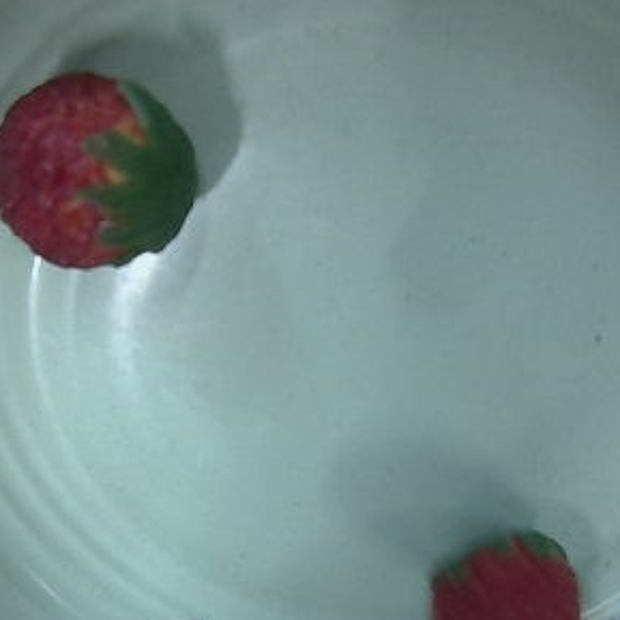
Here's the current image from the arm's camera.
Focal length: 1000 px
Prompt: Left or right: which way does the small red green-capped strawberry located at (91, 174) travel to reach the plate located at (563, 245) in this shot? Return JSON.
Response: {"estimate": "right"}

Prompt: In this gripper camera view, is the small red green-capped strawberry located at (91, 174) narrow enough to fit between fingers that open to 0.7 in? Return JSON.
Response: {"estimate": false}

